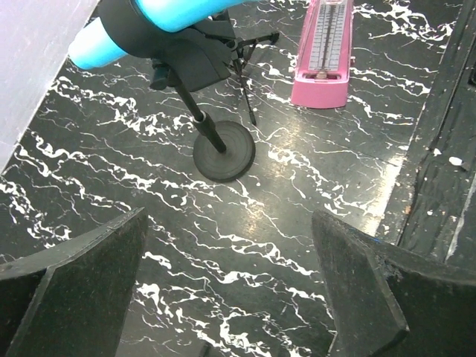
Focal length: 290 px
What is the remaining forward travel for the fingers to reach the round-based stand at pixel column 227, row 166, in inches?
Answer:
Approx. 10.0 in.
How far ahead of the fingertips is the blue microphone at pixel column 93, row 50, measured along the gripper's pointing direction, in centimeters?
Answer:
Approx. 14.9 cm.
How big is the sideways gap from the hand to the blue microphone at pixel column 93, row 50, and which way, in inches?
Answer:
4.4 in left.
